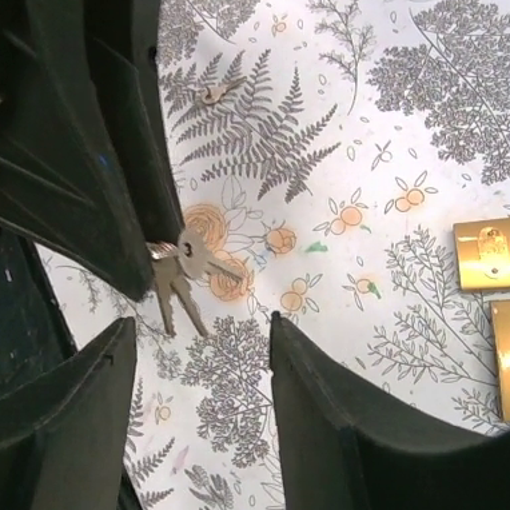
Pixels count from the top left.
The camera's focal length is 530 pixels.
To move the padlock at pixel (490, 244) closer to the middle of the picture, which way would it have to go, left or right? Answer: left
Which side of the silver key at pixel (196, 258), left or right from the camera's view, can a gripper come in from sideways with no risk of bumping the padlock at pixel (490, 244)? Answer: left
